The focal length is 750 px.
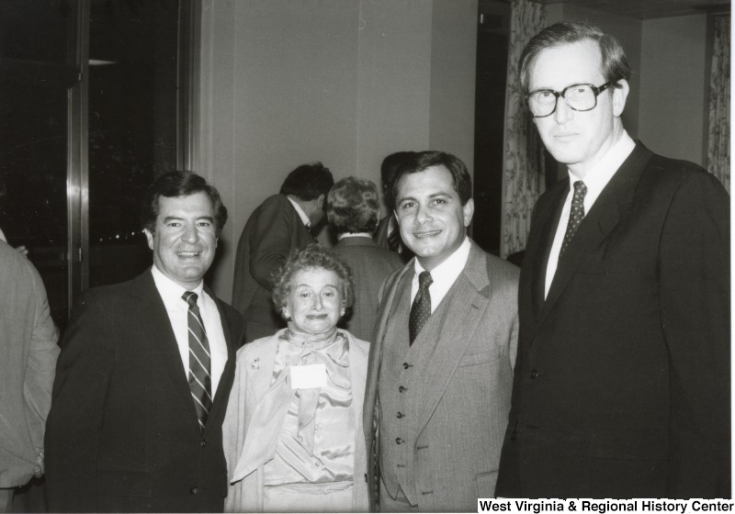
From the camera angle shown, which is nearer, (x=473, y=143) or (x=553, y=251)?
(x=553, y=251)

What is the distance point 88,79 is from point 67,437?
4214 mm

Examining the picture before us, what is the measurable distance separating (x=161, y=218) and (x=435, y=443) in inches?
46.9

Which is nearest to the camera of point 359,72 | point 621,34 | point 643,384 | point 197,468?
point 643,384

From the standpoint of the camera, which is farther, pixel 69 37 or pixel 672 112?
pixel 672 112

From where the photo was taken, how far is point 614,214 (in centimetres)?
185

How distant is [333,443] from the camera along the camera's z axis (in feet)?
8.34

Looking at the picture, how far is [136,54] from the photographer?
6.14 m

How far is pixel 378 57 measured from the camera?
742cm

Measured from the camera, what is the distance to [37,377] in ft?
8.92

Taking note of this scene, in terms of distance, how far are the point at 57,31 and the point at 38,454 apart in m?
3.98

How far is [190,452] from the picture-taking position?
2.38 metres

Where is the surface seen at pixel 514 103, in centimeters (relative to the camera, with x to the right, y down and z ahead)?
(156, -163, 798)

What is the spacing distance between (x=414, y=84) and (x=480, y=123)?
95cm

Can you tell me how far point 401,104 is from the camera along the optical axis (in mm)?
7336

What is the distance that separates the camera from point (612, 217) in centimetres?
185

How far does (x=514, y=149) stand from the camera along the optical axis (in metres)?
8.12

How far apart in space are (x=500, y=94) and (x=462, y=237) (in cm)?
582

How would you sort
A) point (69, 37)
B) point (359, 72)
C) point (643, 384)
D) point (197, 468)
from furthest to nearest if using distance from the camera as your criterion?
point (359, 72) → point (69, 37) → point (197, 468) → point (643, 384)

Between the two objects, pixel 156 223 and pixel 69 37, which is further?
pixel 69 37

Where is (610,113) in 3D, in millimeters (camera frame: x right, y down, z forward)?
(622, -368, 1923)

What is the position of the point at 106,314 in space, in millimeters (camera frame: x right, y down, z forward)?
(-821, 180, 2357)

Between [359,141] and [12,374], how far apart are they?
530 cm
